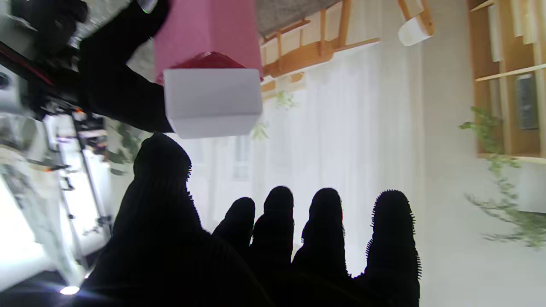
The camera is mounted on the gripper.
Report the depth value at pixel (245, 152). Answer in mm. Looks like 666 millimeters.
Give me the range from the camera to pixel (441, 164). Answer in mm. It's 364 millimeters away.
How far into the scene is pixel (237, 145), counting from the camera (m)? 0.696 meters, roughly.
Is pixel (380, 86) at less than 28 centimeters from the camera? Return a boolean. False
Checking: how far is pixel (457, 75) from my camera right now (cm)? It's roughly 35.5 centimeters from the lens.
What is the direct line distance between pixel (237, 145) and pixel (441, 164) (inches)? ~19.4 inches
